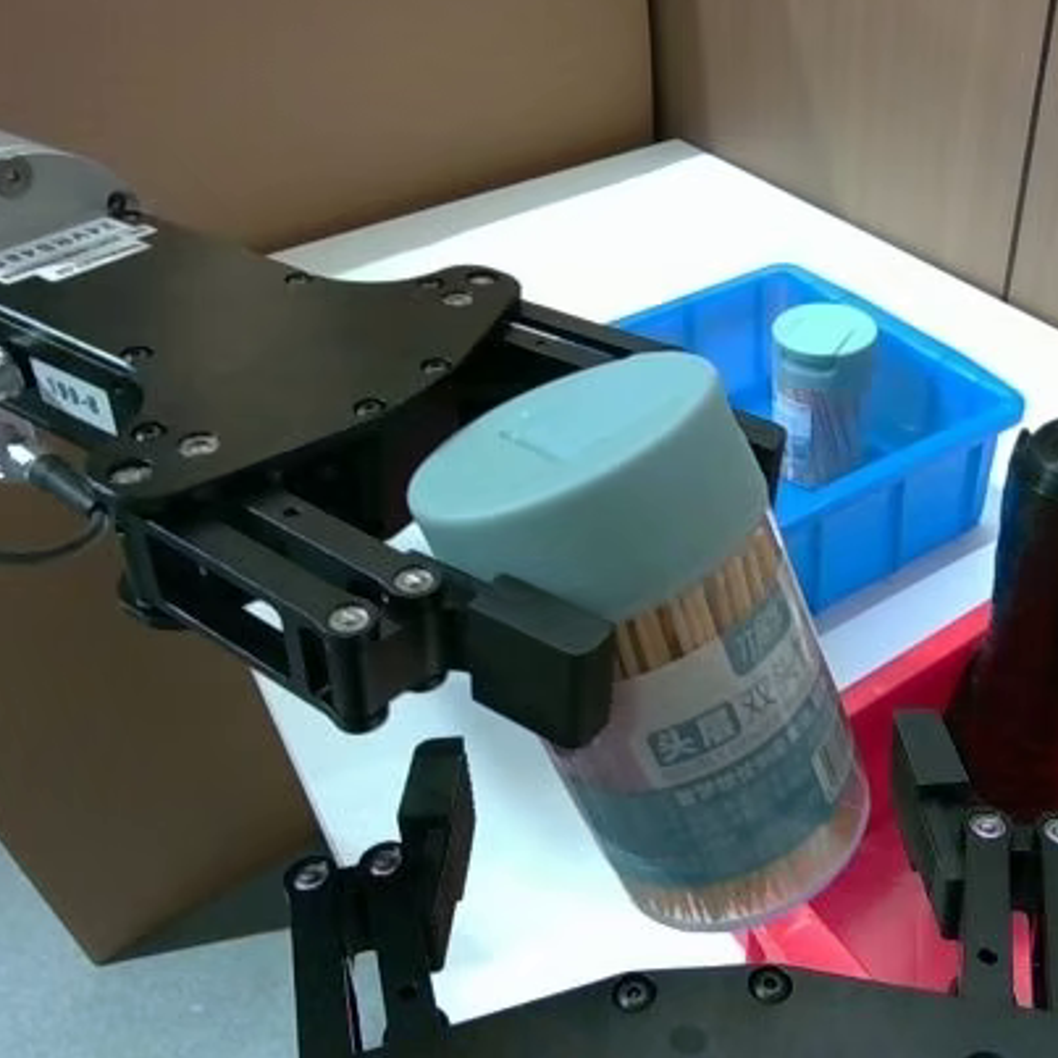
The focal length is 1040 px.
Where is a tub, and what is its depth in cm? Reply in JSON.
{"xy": [689, 668], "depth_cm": 14.2}
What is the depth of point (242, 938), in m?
1.01
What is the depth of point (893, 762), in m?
0.16
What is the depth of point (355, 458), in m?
0.17
